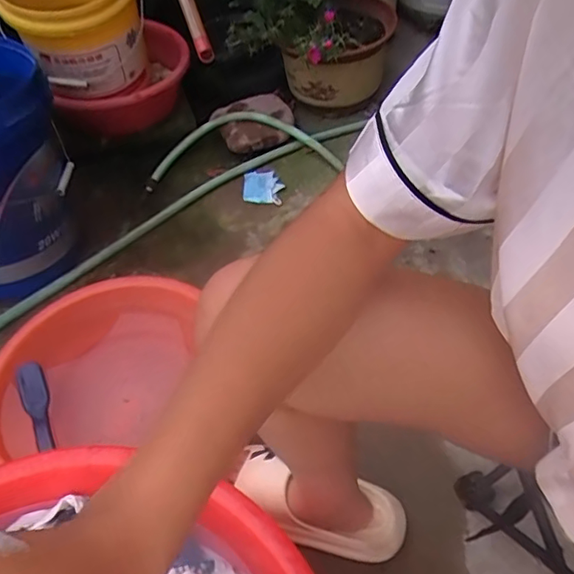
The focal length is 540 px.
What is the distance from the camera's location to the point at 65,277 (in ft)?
3.399

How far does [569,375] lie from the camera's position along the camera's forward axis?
1.003 feet

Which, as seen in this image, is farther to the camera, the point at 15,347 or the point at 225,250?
the point at 225,250

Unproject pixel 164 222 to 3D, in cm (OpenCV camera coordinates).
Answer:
(-25.2, -13.3, 110.4)

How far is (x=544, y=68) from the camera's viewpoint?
239 millimetres

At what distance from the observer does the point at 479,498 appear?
700 mm

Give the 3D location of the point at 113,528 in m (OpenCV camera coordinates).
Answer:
(-0.061, 0.086, 0.191)

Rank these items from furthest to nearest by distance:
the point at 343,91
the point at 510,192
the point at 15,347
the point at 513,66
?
the point at 343,91 > the point at 15,347 > the point at 510,192 > the point at 513,66

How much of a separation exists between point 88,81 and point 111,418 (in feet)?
2.251

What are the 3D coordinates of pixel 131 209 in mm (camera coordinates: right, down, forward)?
(-328, -163, 1135)

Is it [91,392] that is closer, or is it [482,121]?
[482,121]

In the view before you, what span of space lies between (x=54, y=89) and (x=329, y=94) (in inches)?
22.80

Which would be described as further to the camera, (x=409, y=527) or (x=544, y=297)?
(x=409, y=527)

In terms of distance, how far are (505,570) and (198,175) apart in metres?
0.927

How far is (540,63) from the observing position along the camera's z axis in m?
0.238

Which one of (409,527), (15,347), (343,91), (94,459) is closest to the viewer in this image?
(94,459)

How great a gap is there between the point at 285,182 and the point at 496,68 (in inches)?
36.08

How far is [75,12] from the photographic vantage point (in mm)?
945

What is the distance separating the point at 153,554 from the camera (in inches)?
7.69

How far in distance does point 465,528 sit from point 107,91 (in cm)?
102.1

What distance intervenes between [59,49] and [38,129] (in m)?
0.257

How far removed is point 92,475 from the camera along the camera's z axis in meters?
0.612

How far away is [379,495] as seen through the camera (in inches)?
27.27
